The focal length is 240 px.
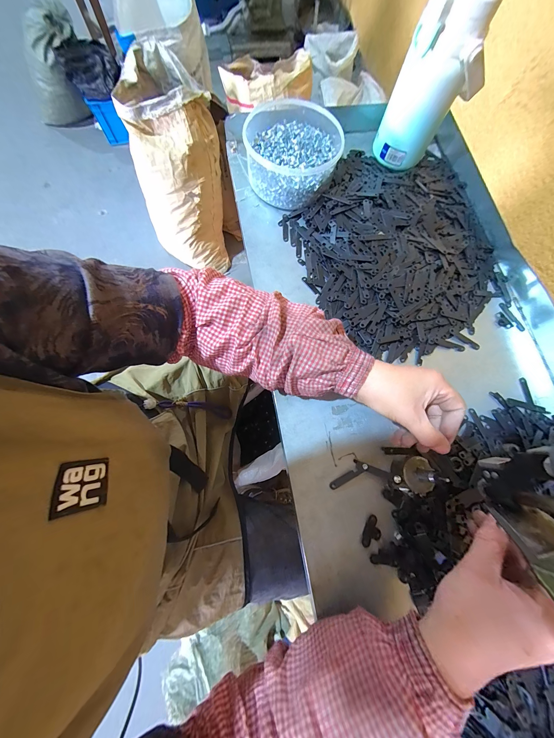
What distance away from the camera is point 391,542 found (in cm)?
28.2

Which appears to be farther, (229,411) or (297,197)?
(229,411)

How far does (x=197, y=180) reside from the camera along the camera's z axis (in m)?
0.947

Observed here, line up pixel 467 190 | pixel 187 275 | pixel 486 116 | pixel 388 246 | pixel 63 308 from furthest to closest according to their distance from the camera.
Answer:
pixel 486 116, pixel 467 190, pixel 388 246, pixel 187 275, pixel 63 308

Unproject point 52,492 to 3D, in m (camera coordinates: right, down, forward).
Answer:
(-0.163, 0.090, 0.177)

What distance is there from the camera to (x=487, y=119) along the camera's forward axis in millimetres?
1079

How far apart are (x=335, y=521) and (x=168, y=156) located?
3.887 feet

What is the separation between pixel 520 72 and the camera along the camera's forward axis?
0.926 m

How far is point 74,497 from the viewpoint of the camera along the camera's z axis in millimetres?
189

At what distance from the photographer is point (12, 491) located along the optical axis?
0.159 meters

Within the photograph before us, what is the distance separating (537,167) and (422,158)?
919 mm

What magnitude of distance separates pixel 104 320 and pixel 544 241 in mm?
1446

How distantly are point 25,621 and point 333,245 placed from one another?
47.8 cm

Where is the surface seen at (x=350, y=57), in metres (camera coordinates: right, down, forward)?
(0.426, -1.797, 1.411)

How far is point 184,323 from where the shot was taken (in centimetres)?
26.5

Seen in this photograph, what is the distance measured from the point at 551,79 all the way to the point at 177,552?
1.738m

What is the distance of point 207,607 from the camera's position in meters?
0.405

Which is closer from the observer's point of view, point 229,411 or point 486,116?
point 229,411

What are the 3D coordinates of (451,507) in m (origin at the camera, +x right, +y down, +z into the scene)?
(0.204, 0.163, 0.286)

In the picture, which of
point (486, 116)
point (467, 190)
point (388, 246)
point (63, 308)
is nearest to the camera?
point (63, 308)

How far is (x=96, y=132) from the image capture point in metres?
1.440

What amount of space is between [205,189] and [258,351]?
106.4 cm

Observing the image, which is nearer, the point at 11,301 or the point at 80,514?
the point at 11,301
